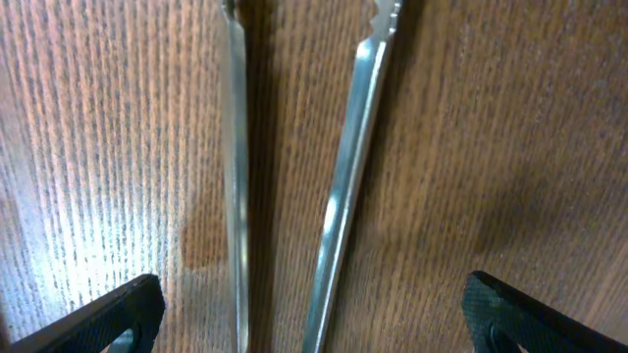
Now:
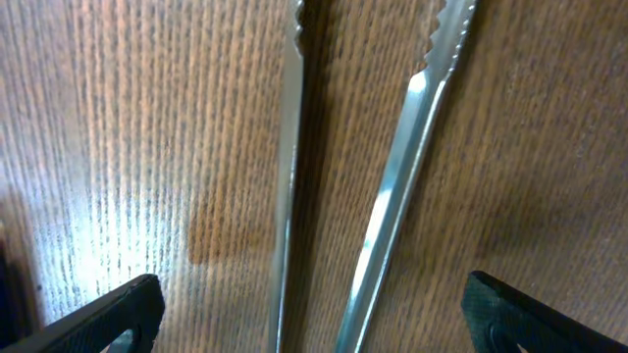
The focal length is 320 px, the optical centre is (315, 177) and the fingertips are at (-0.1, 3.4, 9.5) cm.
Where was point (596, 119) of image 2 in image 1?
[552, 80]
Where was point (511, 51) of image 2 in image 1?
[460, 13]
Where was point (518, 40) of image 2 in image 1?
[466, 1]
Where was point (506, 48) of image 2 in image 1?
[455, 10]
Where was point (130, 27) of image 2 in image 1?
[58, 3]
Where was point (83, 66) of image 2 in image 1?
[14, 47]
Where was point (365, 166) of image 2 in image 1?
[319, 141]
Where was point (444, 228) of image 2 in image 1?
[405, 204]
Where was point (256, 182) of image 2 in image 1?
[208, 163]
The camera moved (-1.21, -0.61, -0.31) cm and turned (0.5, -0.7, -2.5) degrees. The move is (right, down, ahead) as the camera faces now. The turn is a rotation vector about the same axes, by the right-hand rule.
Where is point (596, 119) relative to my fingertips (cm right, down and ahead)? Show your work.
In image 1: (552, 80)
Lens distortion: small
Without the rotation = (552, 80) rotated by (-0.5, 0.7, 2.5) degrees = (562, 93)
Disparity in x = 562 - 596 = -34 px
Pixels from centre = 562 - 315 = 247 px
Depth = (focal length · move right - pixels from centre · move ahead) / disparity = (320 · (-1.21) - 247 · (-0.31)) / (-34) = (-387.2 - (-76.57)) / (-34) = -310.63 / (-34) = 9.1 cm
Right of the camera = (x - centre x) · depth / focal length = (596 - 315) · 9.1 / 320 = 8.0 cm
Down from the camera = (y - centre y) · depth / focal length = (119 - 177) · 9.1 / 320 = -1.6 cm
From the fingertips = (right, down, depth) - fingertips = (8.0, -1.6, 9.1) - (-0.1, 3.4, 9.5) = (8.1, -5.0, -0.4) cm
Would closing now pinch that exact spot? no
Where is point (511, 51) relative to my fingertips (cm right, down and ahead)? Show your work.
In image 1: (460, 13)
Lens distortion: small
Without the rotation = (460, 13) rotated by (-0.5, 0.7, 2.5) degrees = (471, 22)
Disparity in x = 471 - 511 = -40 px
Pixels from centre = 471 - 315 = 156 px
Depth = (focal length · move right - pixels from centre · move ahead) / disparity = (320 · (-1.21) - 156 · (-0.31)) / (-40) = (-387.2 - (-48.36)) / (-40) = -338.84 / (-40) = 8.5 cm
Right of the camera = (x - centre x) · depth / focal length = (511 - 315) · 8.5 / 320 = 5.2 cm
Down from the camera = (y - centre y) · depth / focal length = (51 - 177) · 8.5 / 320 = -3.3 cm
From the fingertips = (right, down, depth) - fingertips = (5.2, -3.3, 8.5) - (-0.1, 3.4, 9.5) = (5.3, -6.7, -1.0) cm
Would closing now pinch that exact spot? no
